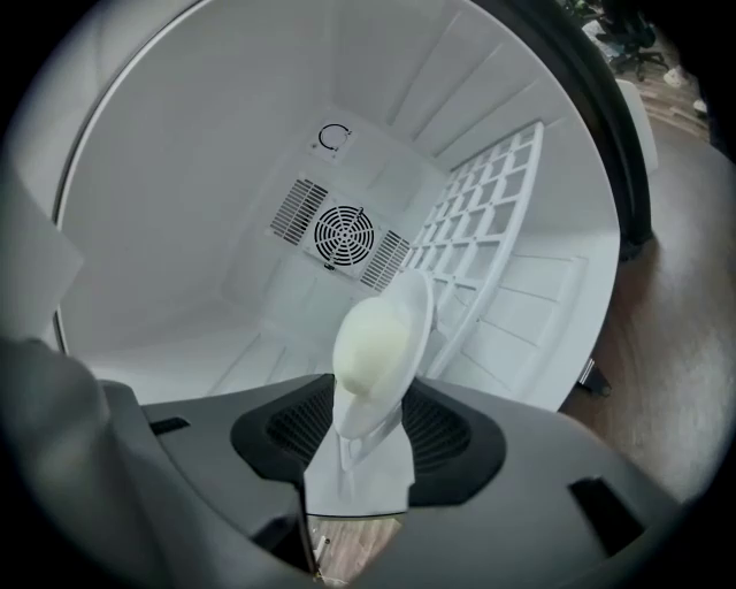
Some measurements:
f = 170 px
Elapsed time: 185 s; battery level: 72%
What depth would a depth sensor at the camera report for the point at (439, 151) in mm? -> ~196 millimeters
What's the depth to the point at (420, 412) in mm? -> ~77 millimeters
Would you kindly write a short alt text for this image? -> Fisheye view of a gripper reaching into a white, appliance-like compartment with vents at the back.
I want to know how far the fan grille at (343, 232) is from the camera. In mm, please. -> ~229 millimeters
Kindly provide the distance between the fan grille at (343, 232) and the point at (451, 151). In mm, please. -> ~190 millimeters
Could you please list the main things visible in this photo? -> A gripper, a pale oval object in a white holder, a white box-like interior with a fan grille and vents, a white grid rack, and a wooden-looking floor.
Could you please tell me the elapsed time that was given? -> The elapsed time given was 185 seconds.
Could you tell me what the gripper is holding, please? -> A white spoon-like holder with a pale oval object
